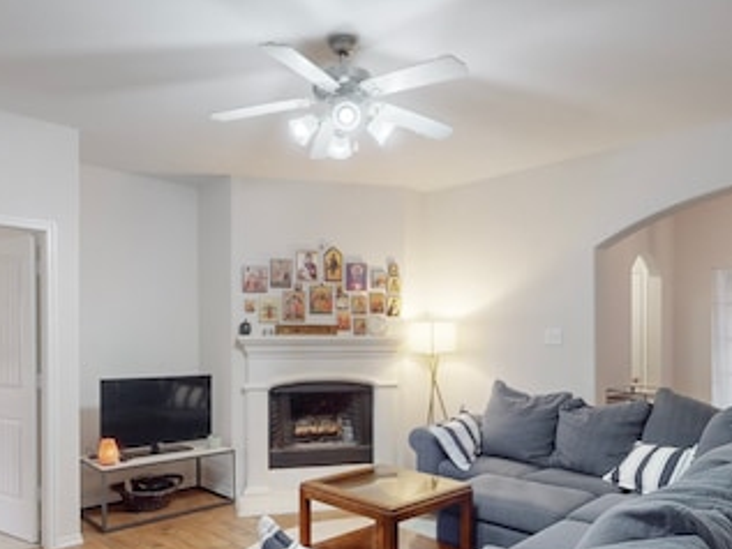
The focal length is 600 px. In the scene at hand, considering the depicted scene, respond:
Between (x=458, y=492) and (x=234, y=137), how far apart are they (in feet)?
8.19

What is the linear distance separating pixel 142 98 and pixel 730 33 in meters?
2.75

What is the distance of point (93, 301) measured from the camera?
4446 mm

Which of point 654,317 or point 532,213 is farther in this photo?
point 654,317

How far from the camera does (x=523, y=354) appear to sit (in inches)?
182

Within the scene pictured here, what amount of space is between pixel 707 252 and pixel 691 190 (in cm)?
241

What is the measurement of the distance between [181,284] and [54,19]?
2.76 m

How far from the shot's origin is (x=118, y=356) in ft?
14.9

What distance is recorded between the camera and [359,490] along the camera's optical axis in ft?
9.71

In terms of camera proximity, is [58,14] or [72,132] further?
[72,132]

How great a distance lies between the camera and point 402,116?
276 centimetres

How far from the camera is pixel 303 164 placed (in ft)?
14.6

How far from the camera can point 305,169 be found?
4586 mm

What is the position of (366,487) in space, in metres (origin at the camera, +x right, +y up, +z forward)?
(0.00, -1.13, 3.01)

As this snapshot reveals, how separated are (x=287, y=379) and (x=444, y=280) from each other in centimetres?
162

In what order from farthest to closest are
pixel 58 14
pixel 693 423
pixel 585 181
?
pixel 585 181
pixel 693 423
pixel 58 14

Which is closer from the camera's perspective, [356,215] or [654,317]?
[356,215]

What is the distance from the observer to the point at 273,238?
15.6ft

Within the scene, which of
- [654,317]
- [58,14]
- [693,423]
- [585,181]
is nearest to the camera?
[58,14]

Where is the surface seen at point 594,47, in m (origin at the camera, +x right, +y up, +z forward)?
(0.99, 0.97, 2.78)

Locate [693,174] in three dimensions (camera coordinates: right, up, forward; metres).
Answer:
(2.00, 0.59, 3.83)

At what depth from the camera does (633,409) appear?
142 inches

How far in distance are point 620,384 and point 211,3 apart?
412 centimetres
